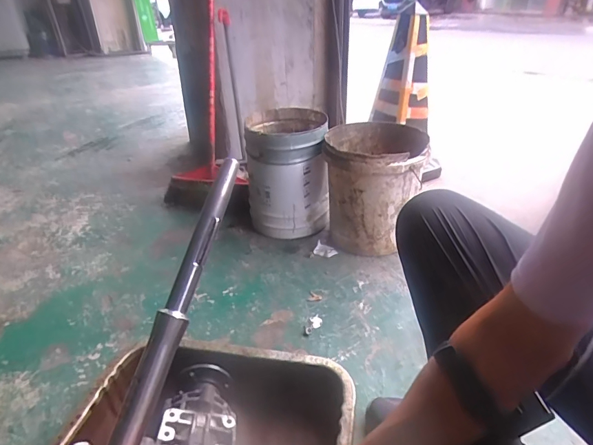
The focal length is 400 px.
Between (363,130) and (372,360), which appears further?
(363,130)

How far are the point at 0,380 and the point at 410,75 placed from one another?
1.641 metres

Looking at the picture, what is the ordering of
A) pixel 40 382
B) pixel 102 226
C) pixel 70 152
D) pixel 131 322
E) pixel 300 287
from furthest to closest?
pixel 70 152, pixel 102 226, pixel 300 287, pixel 131 322, pixel 40 382

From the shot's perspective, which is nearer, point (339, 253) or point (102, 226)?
point (339, 253)

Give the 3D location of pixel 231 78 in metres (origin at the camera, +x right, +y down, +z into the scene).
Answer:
(-0.247, -0.547, 1.521)

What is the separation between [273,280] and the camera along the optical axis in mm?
1080

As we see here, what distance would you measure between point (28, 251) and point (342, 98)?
3.990 ft

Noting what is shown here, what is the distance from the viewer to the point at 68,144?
6.654 feet

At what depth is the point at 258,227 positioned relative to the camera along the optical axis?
132.9cm

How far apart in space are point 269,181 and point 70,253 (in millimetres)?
632

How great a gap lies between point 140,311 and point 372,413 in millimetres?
598

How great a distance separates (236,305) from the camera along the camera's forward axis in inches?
39.17

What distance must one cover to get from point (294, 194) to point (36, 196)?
3.426 ft

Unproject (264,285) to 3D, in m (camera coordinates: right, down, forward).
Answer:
(-0.086, 0.168, 1.064)

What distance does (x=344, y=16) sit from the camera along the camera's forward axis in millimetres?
1521

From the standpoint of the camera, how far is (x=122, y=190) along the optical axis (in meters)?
1.563

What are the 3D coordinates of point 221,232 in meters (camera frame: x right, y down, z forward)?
(-0.233, 0.031, 1.240)

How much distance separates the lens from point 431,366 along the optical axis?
0.389 m

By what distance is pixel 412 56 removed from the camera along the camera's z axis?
1627 millimetres

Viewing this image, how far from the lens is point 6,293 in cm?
103.3

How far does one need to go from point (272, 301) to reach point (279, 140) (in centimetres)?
41.8

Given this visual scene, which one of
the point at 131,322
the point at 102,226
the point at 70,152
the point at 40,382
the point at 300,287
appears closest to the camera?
the point at 40,382

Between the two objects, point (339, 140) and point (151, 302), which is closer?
point (151, 302)
